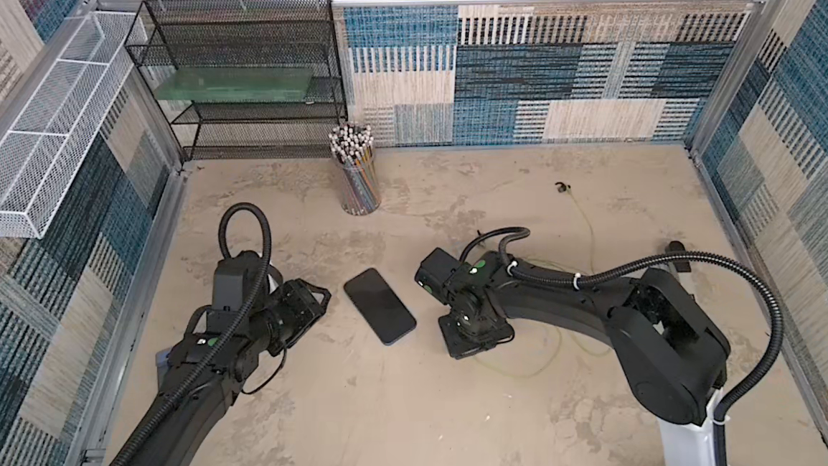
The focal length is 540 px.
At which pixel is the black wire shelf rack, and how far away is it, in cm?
(232, 76), 107.5 cm
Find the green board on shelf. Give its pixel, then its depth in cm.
(196, 85), 99.6 cm
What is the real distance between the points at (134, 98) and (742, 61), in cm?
121.9
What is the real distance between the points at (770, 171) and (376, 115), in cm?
78.9
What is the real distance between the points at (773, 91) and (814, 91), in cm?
11.0
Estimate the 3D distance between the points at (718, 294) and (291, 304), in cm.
78.4
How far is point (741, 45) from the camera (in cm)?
104.8
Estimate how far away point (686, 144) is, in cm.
125.9
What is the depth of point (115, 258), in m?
1.029
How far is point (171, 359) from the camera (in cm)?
57.7
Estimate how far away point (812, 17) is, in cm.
90.3
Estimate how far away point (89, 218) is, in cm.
94.5
